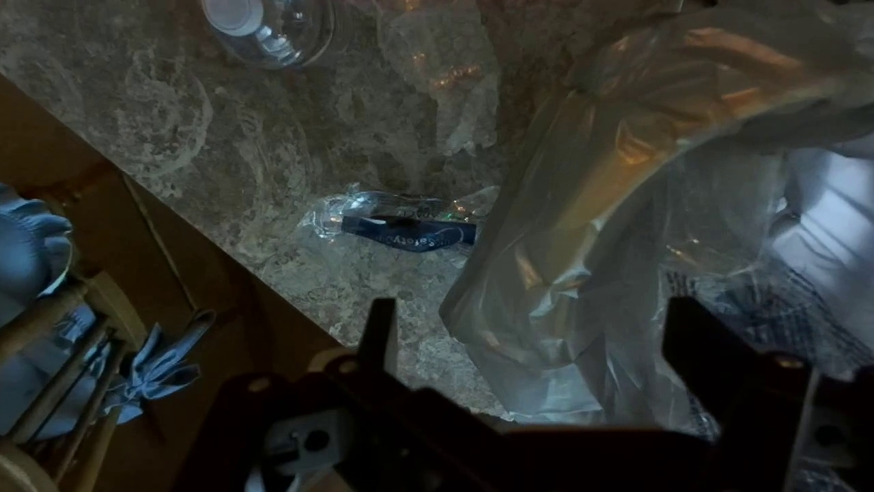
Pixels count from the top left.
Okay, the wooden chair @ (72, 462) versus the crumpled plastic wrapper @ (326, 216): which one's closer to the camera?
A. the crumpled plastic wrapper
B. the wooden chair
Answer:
A
